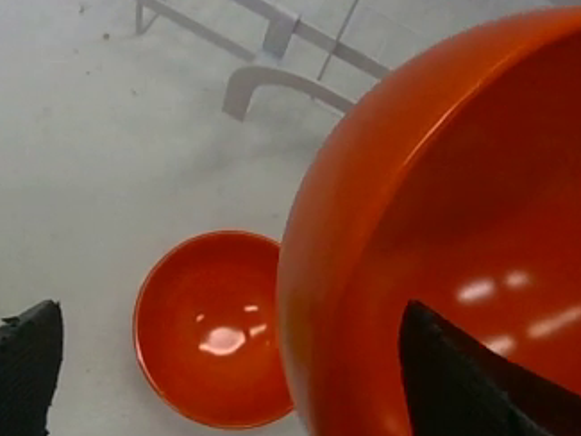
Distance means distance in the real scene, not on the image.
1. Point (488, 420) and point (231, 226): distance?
about 14.8 inches
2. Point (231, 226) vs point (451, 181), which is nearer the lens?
point (451, 181)
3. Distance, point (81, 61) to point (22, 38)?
about 1.7 inches
